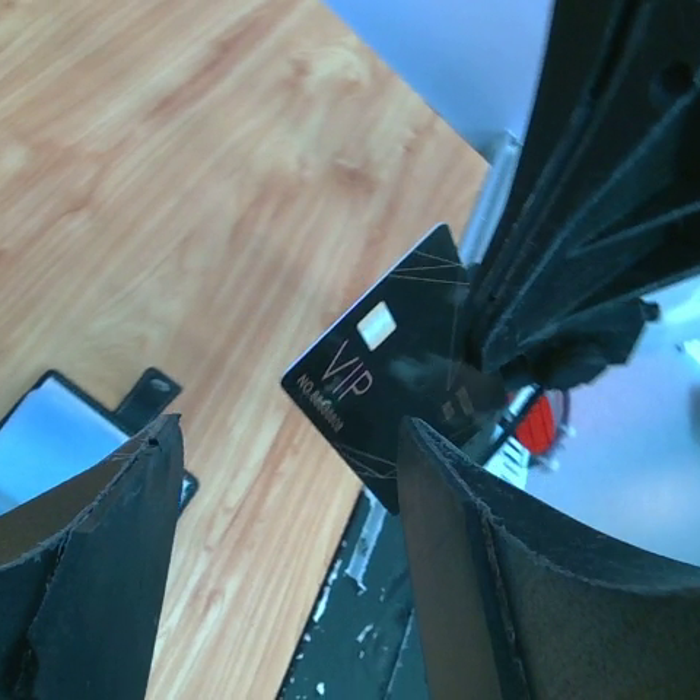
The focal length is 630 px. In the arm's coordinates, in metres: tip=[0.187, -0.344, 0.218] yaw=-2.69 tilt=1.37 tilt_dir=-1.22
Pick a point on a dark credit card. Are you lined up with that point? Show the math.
Dark credit card: at (379, 375)
Going straight down, the gripper lands at: (85, 549)
Error right in the image ≈ 0.018 m
Error up in the image ≈ 0.015 m
Image right, in the arm's axes = (cos(yaw), sin(yaw)) = (cos(-2.69), sin(-2.69)) = (-0.900, -0.436)
Image up, in the arm's axes = (-sin(yaw), cos(yaw)) = (0.436, -0.900)
Move = error right * image right + error up * image up = 0.018 * (-0.900, -0.436) + 0.015 * (0.436, -0.900) = (-0.010, -0.021) m
New position = tip + move = (0.187, -0.344) + (-0.010, -0.021) = (0.177, -0.365) m
Distance to move = sqrt((-0.010)^2 + (-0.021)^2) = 0.023 m
Lined up (within 0.02 m)? 0.023 >= 0.02, so no
